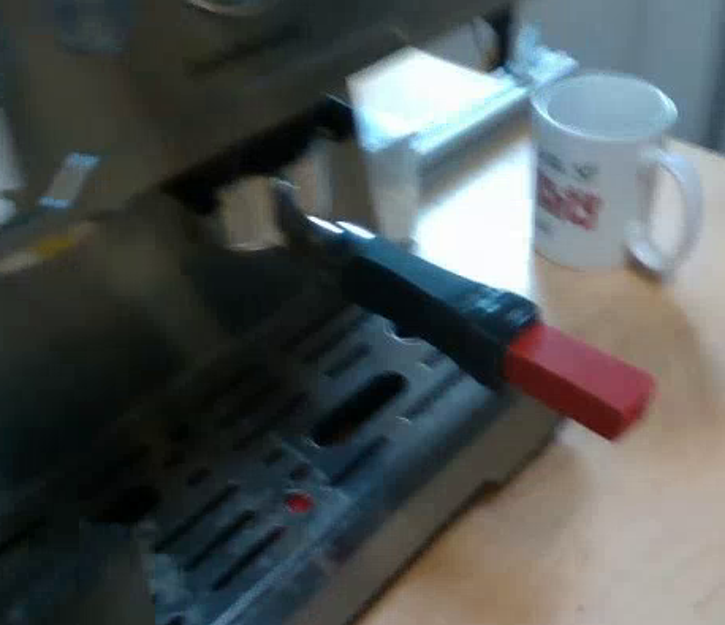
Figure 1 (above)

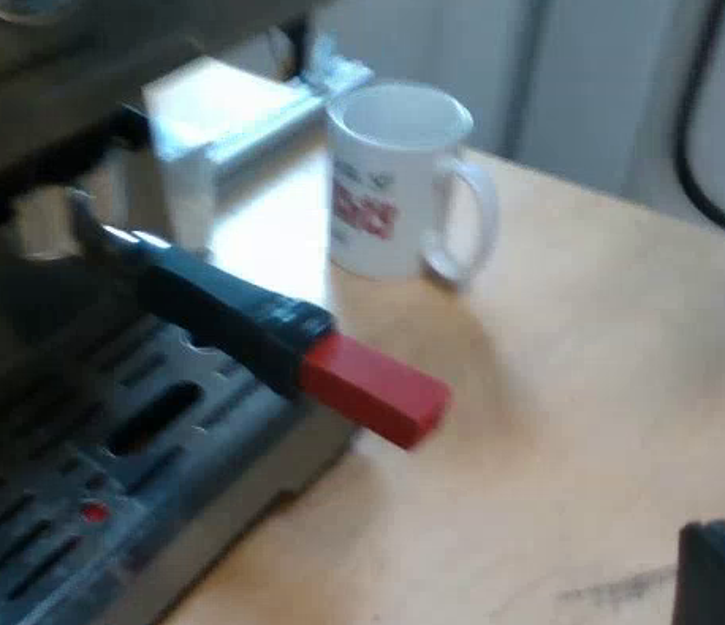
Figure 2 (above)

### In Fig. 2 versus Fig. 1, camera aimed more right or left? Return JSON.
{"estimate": "right"}

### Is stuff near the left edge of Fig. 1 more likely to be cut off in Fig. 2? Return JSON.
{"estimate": "yes"}

